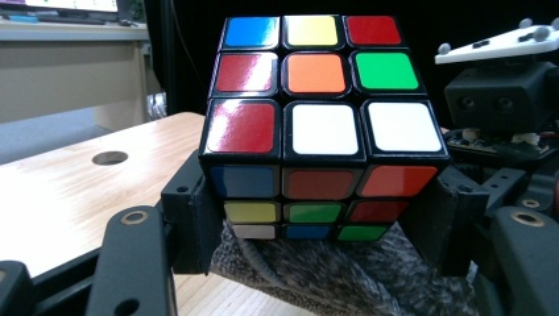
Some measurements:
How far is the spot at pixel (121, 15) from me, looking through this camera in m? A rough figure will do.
1.7m
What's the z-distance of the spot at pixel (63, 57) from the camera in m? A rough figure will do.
1.3m
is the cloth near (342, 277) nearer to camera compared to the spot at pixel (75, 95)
yes
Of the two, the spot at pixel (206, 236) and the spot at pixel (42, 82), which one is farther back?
the spot at pixel (42, 82)
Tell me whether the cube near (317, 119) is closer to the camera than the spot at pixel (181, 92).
yes
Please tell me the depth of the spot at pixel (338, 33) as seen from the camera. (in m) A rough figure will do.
0.1m
